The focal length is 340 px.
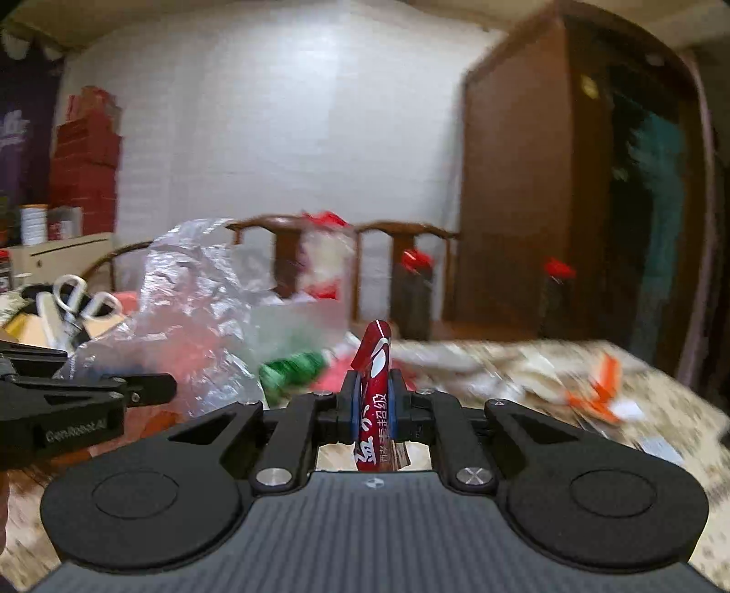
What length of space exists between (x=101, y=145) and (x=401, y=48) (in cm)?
159.9

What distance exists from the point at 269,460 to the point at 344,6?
1.959 m

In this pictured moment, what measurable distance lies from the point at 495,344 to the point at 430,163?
3.896ft

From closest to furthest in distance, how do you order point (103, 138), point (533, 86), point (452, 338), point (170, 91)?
point (452, 338), point (533, 86), point (103, 138), point (170, 91)

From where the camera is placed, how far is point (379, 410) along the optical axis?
0.103 m

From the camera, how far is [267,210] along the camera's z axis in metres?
1.502

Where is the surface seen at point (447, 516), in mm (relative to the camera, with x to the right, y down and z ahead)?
(12, 36, 47)

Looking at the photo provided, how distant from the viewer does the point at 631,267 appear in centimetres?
93.4

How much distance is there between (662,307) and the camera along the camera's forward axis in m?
1.008

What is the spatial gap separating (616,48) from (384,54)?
1.098 metres

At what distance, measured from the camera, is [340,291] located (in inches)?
26.05

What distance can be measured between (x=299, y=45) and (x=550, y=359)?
169.1 cm

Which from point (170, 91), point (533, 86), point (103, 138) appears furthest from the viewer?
point (170, 91)

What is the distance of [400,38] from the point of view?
4.588 feet

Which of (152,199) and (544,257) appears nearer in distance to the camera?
(544,257)

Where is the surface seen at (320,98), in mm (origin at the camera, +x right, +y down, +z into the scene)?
(-263, -924, 1404)

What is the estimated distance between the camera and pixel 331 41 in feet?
4.381

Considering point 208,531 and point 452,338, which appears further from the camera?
point 452,338

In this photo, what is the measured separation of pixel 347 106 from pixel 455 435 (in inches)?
65.11

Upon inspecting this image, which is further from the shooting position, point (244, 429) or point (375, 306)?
point (375, 306)

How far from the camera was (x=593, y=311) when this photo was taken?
91.0 centimetres

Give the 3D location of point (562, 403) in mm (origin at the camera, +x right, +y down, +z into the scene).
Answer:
(261, 150, 413)

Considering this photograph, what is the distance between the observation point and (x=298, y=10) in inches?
49.95
